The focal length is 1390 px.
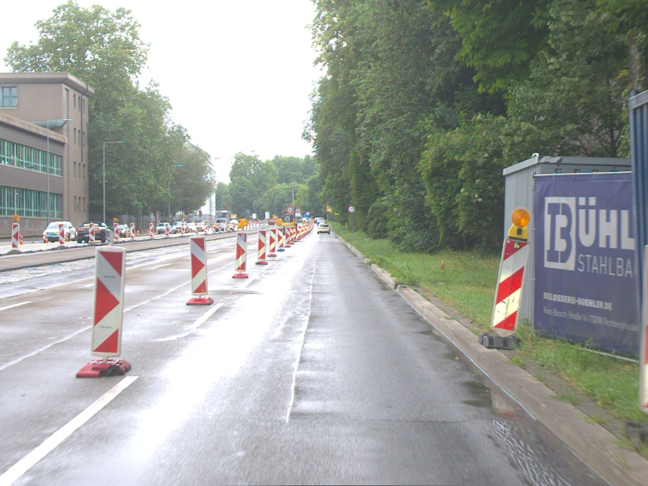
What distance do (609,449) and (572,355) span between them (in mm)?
5392

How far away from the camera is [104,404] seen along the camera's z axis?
11367mm

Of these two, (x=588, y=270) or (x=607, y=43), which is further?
(x=607, y=43)

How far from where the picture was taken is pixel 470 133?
1774 inches

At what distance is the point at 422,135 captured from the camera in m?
53.6

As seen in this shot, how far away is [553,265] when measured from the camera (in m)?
15.2

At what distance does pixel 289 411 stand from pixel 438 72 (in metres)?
41.9

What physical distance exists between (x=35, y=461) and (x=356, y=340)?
362 inches

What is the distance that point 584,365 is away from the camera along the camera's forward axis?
41.6 ft

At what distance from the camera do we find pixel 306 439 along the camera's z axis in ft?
32.0

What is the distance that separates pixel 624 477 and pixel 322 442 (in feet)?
8.32

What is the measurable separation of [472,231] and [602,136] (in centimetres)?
2500

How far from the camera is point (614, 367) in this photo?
13.0m

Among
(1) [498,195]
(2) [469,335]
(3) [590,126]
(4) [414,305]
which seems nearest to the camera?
(2) [469,335]

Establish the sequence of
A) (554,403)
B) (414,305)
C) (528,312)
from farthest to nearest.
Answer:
(414,305)
(528,312)
(554,403)

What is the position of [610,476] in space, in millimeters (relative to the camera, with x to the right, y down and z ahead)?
(1705, 1377, 8248)

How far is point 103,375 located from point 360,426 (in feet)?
12.7

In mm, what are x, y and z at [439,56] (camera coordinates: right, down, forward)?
(4556, -7352, 54903)

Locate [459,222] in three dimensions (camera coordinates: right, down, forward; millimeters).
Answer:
(4407, -647, 45076)

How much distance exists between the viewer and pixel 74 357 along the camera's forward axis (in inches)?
600

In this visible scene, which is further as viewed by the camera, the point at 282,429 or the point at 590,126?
the point at 590,126

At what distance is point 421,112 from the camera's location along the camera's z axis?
170 feet

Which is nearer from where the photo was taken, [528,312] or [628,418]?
[628,418]
